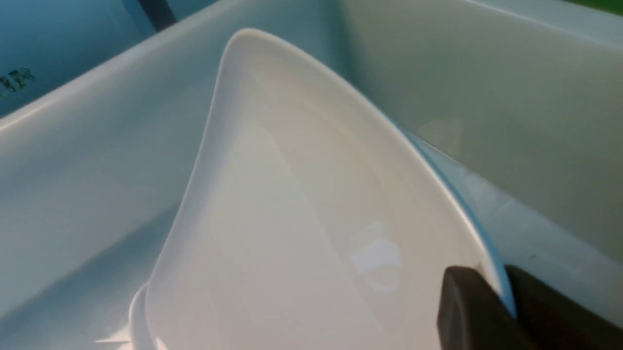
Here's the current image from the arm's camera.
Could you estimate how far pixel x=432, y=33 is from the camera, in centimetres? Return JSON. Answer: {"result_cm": 31.6}
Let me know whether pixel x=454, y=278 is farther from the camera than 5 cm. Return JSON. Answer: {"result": true}
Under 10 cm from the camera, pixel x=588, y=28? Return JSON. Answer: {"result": false}
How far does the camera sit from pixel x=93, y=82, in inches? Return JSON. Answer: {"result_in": 13.3}
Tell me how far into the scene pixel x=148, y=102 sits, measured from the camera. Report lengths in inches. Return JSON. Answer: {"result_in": 14.5}
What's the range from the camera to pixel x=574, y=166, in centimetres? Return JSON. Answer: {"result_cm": 28.2}
